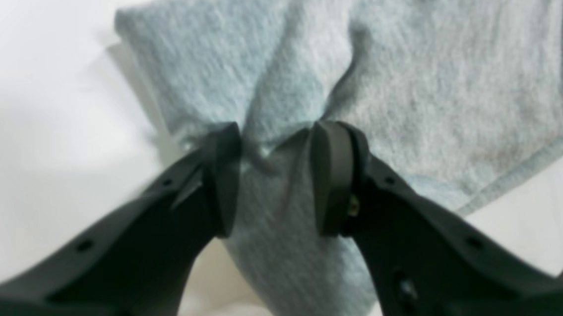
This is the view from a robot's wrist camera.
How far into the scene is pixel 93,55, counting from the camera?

Somewhere near 12.1 centimetres.

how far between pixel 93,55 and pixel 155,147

The distance is about 4.9 centimetres.

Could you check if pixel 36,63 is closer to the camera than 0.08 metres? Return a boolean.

false

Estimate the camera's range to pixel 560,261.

Estimated at 17.0 centimetres.

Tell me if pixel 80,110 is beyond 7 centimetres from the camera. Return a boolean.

true

